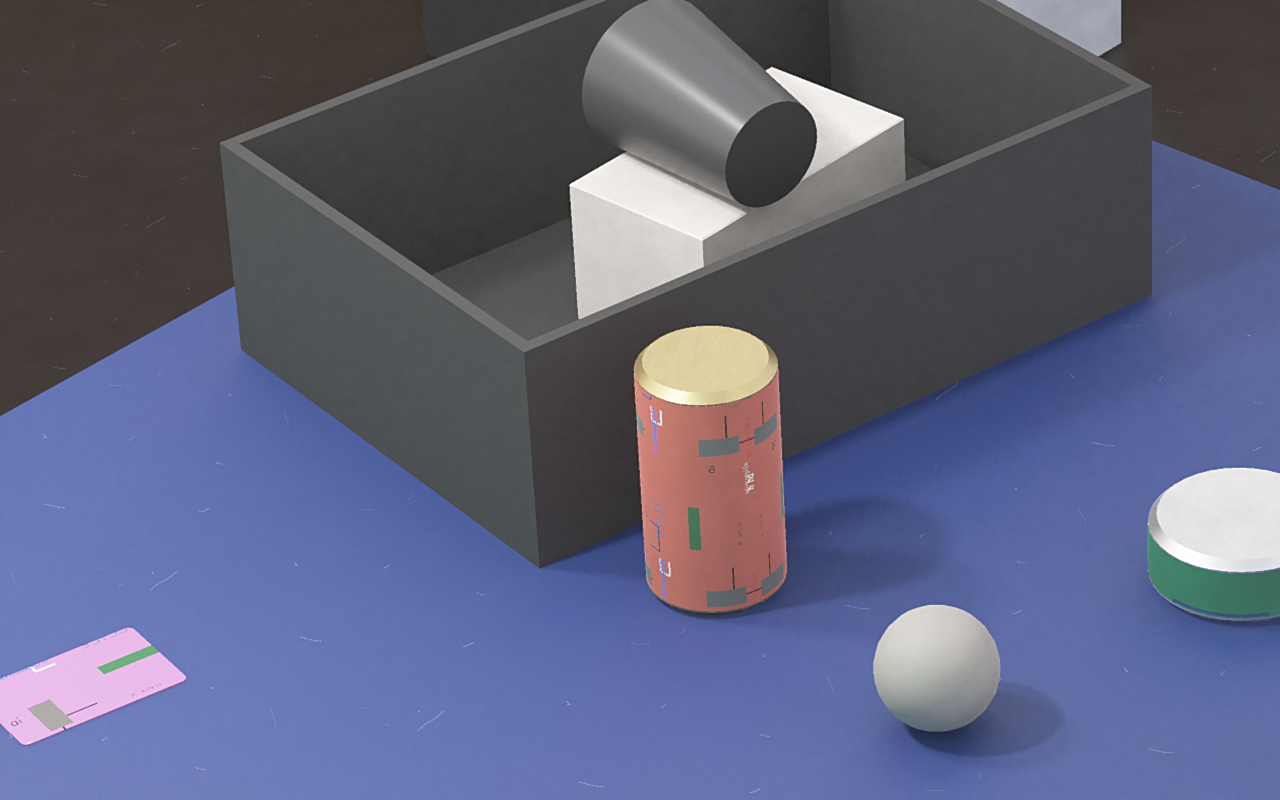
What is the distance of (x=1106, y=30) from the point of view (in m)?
4.278

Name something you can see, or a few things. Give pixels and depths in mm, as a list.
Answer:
- cup (696, 105): 2698 mm
- can (711, 469): 2520 mm

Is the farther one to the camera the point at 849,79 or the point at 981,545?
the point at 849,79

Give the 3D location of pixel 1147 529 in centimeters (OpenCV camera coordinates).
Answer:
(24.0, 6.1, 261.0)

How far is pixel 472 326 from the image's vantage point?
2.577 m

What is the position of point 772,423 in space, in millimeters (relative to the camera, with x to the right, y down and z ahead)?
(61, 11, 2528)

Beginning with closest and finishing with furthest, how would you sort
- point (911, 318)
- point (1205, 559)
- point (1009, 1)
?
1. point (1205, 559)
2. point (911, 318)
3. point (1009, 1)

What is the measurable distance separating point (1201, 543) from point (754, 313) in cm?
24.6

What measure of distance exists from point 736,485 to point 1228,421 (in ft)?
0.954

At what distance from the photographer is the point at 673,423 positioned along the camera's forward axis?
2512mm

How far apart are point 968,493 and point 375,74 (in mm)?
1745

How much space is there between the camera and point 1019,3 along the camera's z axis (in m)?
4.181

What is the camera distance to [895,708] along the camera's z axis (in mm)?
2461

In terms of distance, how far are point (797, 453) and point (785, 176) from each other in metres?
0.139

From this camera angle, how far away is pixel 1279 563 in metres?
2.523

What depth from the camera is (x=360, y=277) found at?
2.653 m

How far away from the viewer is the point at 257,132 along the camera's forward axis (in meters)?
2.733

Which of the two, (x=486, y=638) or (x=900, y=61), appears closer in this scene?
(x=486, y=638)
